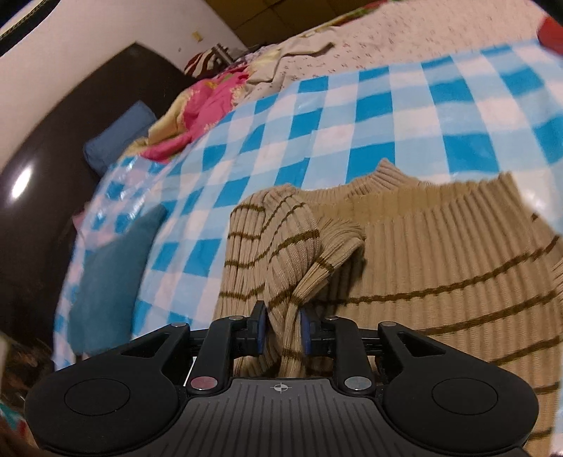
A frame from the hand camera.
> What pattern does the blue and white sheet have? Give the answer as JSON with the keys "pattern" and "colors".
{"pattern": "checked", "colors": ["blue", "white"]}
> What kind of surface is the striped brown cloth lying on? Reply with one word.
Bed
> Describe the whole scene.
A black gripper reaches in from the bottom of the view toward a rumpled tan cloth with dark stripes. The cloth lies on a blue and white checked sheet, with more fabric, including a bright pink-red piece, further back. Dark, curved shapes fill the upper left.
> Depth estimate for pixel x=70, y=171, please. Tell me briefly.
It's about 76.6 cm away.
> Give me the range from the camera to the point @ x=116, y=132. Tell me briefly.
It's 83.7 cm away.
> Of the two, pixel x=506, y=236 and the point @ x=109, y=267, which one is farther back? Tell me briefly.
The farther one is the point @ x=109, y=267.
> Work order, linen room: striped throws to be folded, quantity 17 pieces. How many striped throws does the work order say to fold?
17 pieces
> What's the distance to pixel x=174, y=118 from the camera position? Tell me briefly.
Around 74.9 cm.
